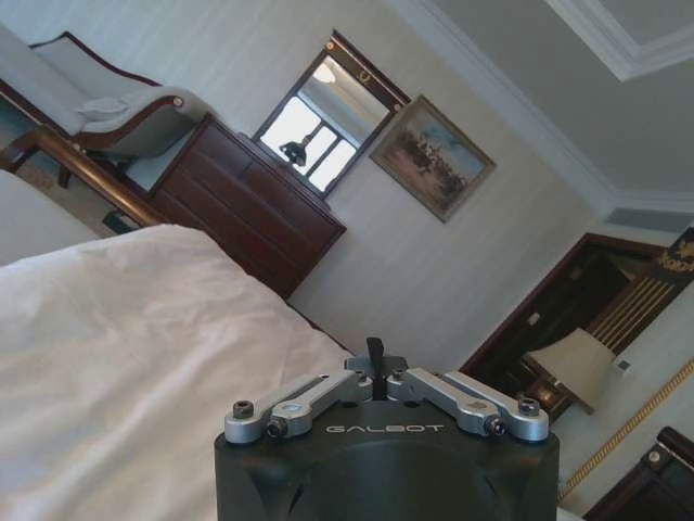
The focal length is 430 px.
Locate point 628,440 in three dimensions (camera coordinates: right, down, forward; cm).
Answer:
(131.6, 82.4, 201.2)

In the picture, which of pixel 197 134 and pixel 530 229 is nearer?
pixel 197 134

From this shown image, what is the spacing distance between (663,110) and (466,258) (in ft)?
5.214

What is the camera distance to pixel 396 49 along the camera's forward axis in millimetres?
3122

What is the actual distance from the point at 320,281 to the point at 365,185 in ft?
2.753

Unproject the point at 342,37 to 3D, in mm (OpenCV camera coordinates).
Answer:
(-58, -1634, 3045)

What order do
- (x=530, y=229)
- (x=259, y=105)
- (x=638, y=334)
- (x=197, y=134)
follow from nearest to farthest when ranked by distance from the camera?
1. (x=638, y=334)
2. (x=197, y=134)
3. (x=259, y=105)
4. (x=530, y=229)

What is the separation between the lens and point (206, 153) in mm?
2753

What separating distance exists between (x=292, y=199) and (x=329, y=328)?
1.175 m

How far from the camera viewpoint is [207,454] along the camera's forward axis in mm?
588

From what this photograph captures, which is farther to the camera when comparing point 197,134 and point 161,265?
point 197,134

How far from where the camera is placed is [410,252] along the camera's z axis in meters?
3.428

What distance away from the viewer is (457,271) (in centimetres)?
348.0

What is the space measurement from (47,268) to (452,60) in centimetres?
318.9

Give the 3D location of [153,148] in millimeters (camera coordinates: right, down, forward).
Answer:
(-1296, -777, 2803)

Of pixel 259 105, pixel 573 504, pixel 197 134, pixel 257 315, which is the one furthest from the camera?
pixel 259 105

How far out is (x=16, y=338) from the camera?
20.23 inches

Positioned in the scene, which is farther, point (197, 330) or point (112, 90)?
point (112, 90)

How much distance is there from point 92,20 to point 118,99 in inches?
34.14

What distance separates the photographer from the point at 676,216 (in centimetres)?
276.0

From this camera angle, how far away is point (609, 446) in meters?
2.065

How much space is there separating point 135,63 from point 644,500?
12.705 ft

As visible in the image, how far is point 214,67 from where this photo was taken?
3.066m
